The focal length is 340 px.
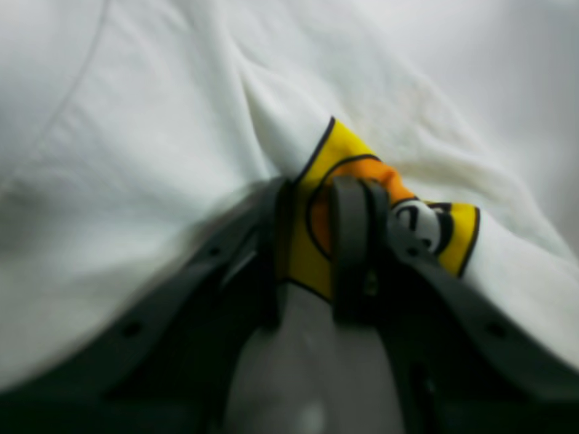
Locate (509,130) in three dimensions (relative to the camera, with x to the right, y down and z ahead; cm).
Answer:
(9.1, -3.6, 13.0)

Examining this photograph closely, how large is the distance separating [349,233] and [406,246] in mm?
15

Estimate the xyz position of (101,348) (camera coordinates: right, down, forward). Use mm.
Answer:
(-32, 23, 60)

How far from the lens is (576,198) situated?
0.128 m

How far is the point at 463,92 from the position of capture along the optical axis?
0.129 meters

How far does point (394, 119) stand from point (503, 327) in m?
0.086

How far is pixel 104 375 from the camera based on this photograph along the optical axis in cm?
5.4

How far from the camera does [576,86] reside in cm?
12.8

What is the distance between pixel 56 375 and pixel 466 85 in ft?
0.500

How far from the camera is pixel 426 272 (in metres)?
0.073

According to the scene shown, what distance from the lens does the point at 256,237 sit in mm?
88

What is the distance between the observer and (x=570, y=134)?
5.06 inches

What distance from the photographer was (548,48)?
0.127m

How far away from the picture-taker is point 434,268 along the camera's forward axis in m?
0.074

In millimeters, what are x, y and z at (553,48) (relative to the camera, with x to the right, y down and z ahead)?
(108, -69, 127)
